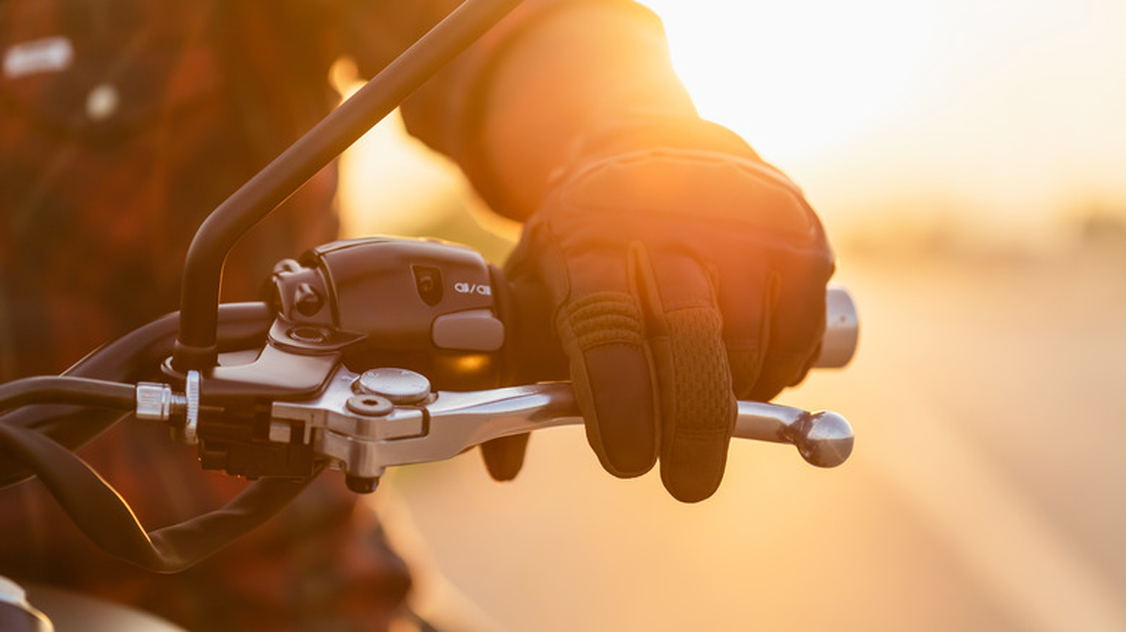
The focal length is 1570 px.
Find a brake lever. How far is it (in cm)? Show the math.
Location: (474, 419)
Edges: (270, 423), (850, 427)
Span in pixels = sqrt((850 - 270)**2 + (427 - 423)**2) = 580 px
Real span ~ 17.7 cm
Depth = focal length * real span / span in pixels = 1570 * 17.7 / 580 = 47.9 cm
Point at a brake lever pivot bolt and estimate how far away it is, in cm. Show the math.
Location: (394, 385)
Edges: (355, 381), (429, 390)
Span in pixels = sqrt((429 - 355)**2 + (390 - 381)**2) = 75 px
Real span ~ 2.3 cm
Depth = focal length * real span / span in pixels = 1570 * 2.3 / 75 = 48.1 cm
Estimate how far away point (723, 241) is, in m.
0.554
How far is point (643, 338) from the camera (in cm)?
51.8
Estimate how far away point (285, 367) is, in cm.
47.9
